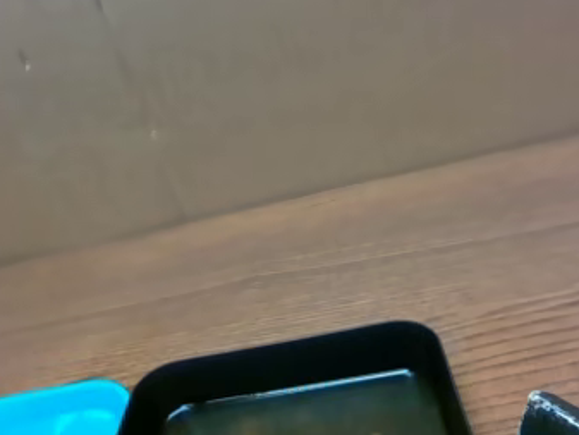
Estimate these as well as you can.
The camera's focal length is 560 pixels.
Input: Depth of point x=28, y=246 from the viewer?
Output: approximately 67.5 centimetres
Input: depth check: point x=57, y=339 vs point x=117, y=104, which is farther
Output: point x=117, y=104
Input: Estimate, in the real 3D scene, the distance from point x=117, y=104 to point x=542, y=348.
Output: approximately 45.4 centimetres
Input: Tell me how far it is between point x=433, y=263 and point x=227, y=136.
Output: approximately 26.3 centimetres
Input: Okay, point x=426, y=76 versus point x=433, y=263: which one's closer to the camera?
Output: point x=433, y=263
